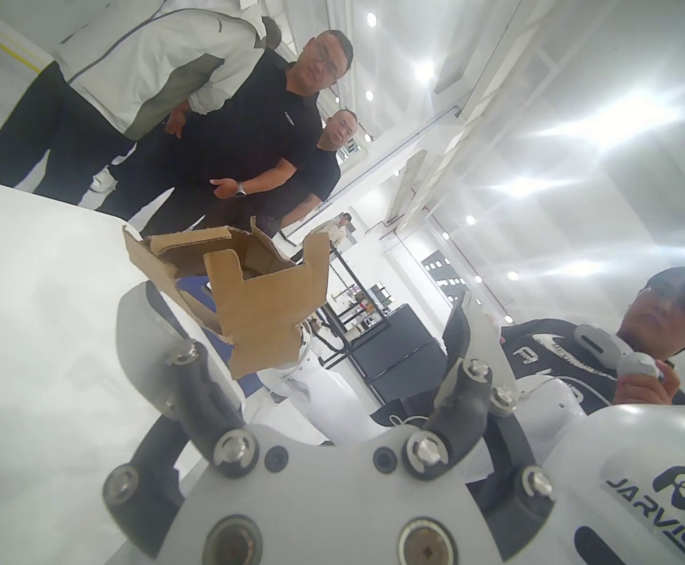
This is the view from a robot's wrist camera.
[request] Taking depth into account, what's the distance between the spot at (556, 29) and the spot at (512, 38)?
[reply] approximately 0.58m
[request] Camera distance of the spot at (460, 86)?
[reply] approximately 4.68m
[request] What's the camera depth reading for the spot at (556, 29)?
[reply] approximately 2.95m
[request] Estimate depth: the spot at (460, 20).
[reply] approximately 3.47m
